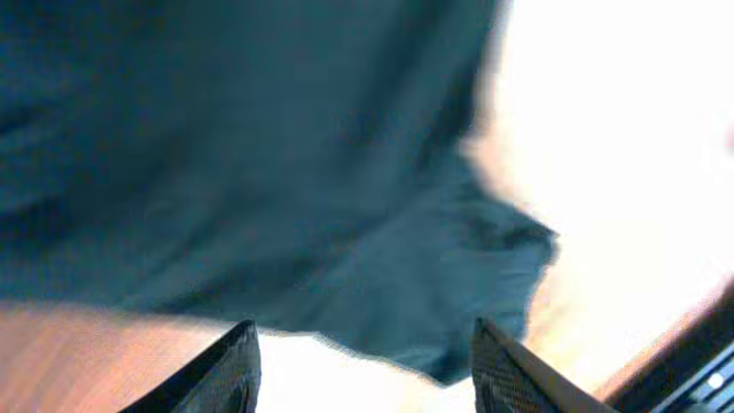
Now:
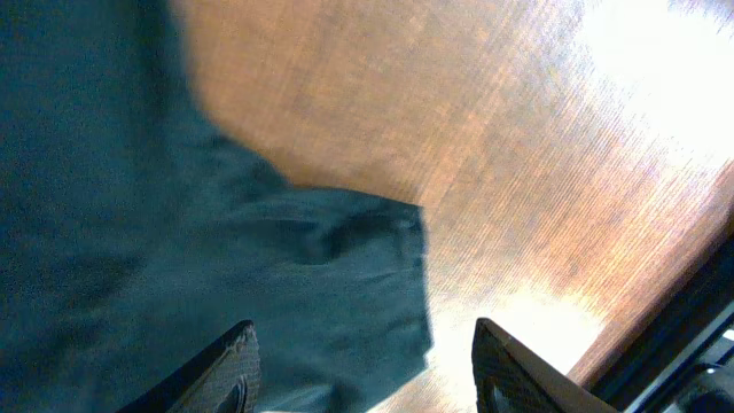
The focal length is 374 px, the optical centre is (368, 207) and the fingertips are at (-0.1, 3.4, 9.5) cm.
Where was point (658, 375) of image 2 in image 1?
[660, 404]
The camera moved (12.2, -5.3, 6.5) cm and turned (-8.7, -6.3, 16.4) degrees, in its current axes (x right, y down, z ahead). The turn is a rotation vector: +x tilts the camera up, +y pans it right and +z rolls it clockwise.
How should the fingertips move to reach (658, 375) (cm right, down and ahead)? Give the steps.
In image 1: (660, 404)
Lens distortion: small
Without the rotation = (660, 404) rotated by (8.7, 6.3, -16.4) degrees = (754, 255)
Disparity in y = 255 - 375 = -120 px
Pixels from centre = 255 - 207 = 48 px
Depth = (focal length × move down - pixels from centre × move ahead) / disparity = (374 × (-5.3) - 48 × 6.5) / (-120) = (-1982.2 - 312) / (-120) = -2294.2 / (-120) = 19.1 cm
Right of the camera ≈ 15.1 cm
Down from the camera ≈ 8.7 cm
Offset = (right, down, depth) - fingertips = (15.1, 8.7, 19.1) - (-0.1, 3.4, 9.5) = (15.2, 5.3, 9.6) cm
Would the fingertips close on that exact spot? no
